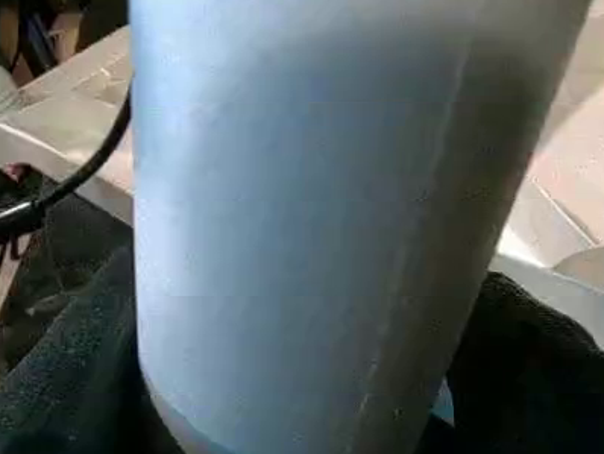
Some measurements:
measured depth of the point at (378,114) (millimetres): 47
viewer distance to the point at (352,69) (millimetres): 45
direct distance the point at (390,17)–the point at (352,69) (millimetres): 4
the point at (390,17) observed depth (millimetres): 44
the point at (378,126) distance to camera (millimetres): 47
